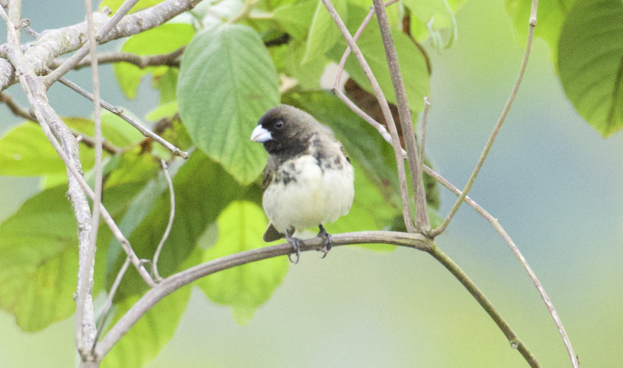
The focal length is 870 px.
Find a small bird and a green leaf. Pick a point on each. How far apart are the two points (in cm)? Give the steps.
Small bird: pixel (302, 175), depth ≈ 52.3 cm
Green leaf: pixel (227, 96), depth ≈ 47.6 cm
Difference across the image ≈ 5.9 cm
Depth difference = 52.3 - 47.6 = 4.7 cm
Total distance = √(difference across the image² + depth difference²) = √(5.9² + 4.7²) = 7.5 cm
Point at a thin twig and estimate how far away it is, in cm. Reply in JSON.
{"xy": [127, 119], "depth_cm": 37.4}
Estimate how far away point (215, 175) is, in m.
0.529
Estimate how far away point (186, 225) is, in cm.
52.5
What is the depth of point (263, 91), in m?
0.481
